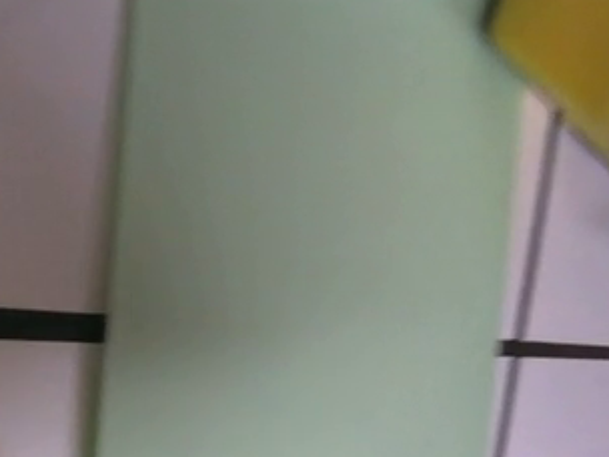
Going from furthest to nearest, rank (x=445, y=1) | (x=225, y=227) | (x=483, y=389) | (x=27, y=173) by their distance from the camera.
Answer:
1. (x=483, y=389)
2. (x=445, y=1)
3. (x=225, y=227)
4. (x=27, y=173)

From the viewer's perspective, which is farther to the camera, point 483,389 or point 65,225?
point 483,389

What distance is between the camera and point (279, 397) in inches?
5.15

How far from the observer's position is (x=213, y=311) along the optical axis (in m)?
0.120

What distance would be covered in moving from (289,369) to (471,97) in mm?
68

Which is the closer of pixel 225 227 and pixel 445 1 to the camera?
pixel 225 227

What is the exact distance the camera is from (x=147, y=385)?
0.368 ft

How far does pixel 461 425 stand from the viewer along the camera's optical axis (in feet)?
0.561

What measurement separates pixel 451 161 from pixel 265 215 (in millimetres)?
50

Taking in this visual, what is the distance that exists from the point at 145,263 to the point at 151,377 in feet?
0.055

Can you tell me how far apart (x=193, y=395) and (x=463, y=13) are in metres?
0.091

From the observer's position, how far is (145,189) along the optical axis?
11.0 cm

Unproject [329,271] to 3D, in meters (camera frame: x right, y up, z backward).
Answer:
(0.004, -0.008, -0.137)

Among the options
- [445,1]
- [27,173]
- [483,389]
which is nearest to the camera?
[27,173]

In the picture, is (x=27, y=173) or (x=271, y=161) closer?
(x=27, y=173)

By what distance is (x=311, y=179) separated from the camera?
13.3cm

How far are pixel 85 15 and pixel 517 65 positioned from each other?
86 millimetres

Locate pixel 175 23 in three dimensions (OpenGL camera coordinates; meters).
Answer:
(-0.018, 0.028, -0.112)

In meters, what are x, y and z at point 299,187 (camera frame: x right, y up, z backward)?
(-0.001, 0.006, -0.131)

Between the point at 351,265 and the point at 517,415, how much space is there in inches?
2.92

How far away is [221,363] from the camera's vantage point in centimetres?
12.2

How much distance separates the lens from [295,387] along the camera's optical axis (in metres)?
0.133

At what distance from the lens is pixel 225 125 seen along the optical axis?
4.70 inches
